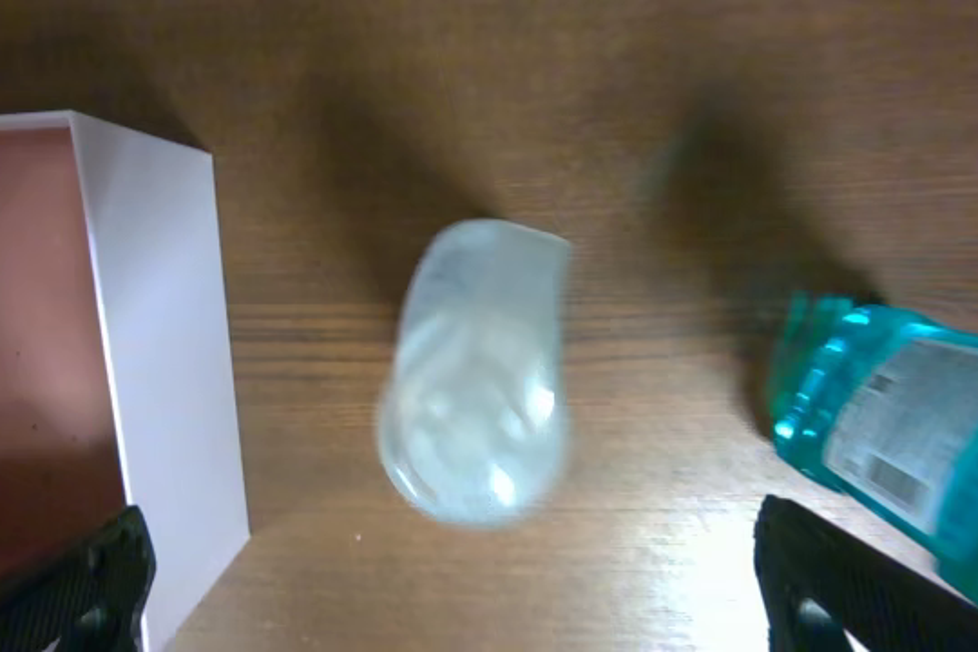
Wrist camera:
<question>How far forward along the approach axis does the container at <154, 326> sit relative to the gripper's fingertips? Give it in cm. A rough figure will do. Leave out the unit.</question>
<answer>12</answer>
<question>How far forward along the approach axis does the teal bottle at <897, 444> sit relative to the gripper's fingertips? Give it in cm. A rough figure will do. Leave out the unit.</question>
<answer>9</answer>
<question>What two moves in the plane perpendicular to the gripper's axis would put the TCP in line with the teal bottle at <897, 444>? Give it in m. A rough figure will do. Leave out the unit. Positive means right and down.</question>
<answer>(0.15, 0.04)</answer>
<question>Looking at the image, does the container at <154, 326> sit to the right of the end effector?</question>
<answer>no</answer>
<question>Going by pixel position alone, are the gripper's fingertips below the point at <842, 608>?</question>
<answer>no</answer>
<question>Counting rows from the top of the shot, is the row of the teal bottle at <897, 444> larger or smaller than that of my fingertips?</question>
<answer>smaller</answer>
